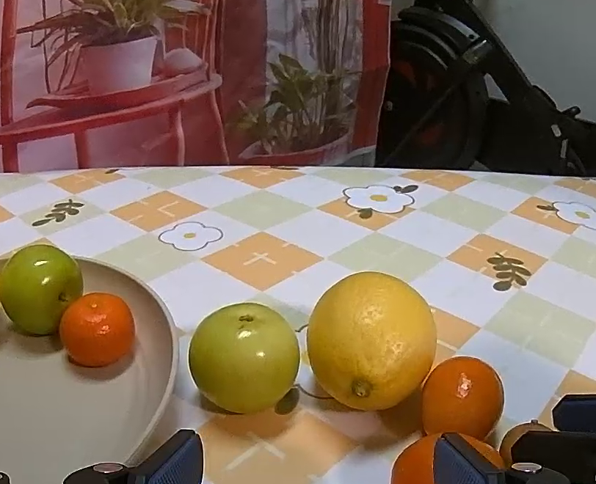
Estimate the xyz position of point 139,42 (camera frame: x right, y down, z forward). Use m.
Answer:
(-0.262, -0.337, 0.851)

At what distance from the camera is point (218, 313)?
230 mm

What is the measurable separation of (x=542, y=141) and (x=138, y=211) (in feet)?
3.490

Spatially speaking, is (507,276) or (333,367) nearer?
(333,367)

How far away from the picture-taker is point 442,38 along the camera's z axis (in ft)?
4.196

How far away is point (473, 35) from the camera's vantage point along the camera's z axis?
1.243 meters

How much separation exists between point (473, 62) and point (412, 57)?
0.576 ft

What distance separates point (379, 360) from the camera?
8.19 inches

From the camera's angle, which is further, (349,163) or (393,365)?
(349,163)

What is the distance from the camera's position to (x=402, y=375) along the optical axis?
210 millimetres

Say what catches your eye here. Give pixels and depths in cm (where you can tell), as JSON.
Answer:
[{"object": "plate", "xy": [152, 397]}, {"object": "green apple", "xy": [244, 358], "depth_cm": 21.5}]

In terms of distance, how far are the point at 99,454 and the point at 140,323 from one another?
0.076m

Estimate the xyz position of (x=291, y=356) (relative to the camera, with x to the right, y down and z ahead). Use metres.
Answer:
(-0.003, 0.047, 0.224)

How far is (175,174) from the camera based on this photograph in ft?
1.569

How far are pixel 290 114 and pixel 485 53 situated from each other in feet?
1.657

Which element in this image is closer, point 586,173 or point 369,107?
point 586,173

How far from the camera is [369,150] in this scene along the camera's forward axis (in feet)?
4.682

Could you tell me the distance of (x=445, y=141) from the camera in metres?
1.391
